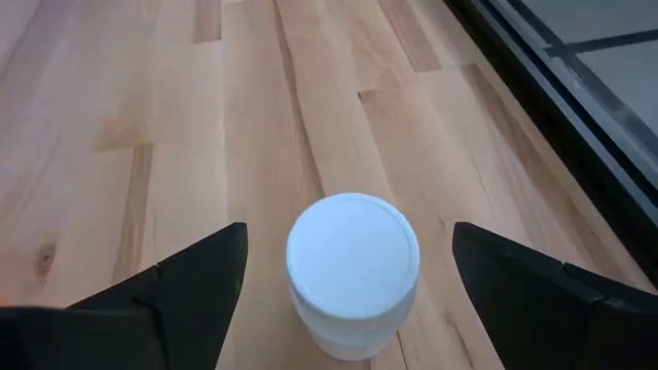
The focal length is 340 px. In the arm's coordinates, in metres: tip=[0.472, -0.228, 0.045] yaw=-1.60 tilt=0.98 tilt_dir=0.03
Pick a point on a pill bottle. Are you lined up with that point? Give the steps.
Pill bottle: at (353, 269)
Spot straight below the gripper: (358, 241)
Offset right in the picture ≈ -0.003 m
Offset up in the picture ≈ -0.017 m
Picture right, in the arm's axes = (cos(yaw), sin(yaw)) = (cos(-1.60), sin(-1.60)) = (-0.029, -1.000)
Picture up, in the arm's axes = (-sin(yaw), cos(yaw)) = (1.000, -0.029)
Move = offset right · picture right + offset up · picture up = -0.003 · (-0.029, -1.000) + (-0.017) · (1.000, -0.029) = (-0.017, 0.003) m
Goal = tip + move = (0.472, -0.228) + (-0.017, 0.003) = (0.455, -0.225) m
Length of the move = √((-0.017)² + 0.003²) = 0.017 m
Lined up (within 0.02 m)? 0.017 < 0.02, so yes
